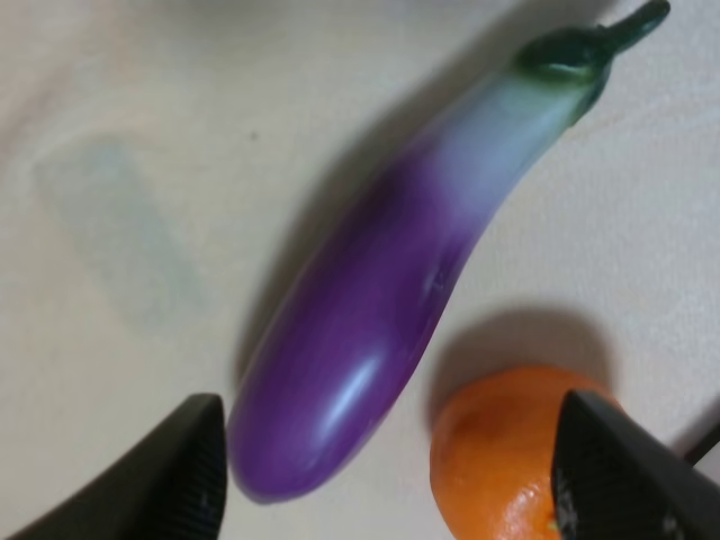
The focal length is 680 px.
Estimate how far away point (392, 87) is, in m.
0.194
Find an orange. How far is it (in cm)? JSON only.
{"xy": [512, 456], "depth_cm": 19.9}
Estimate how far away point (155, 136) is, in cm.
20.1
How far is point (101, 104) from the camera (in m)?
0.199
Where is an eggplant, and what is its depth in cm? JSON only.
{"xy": [387, 276], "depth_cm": 16.9}
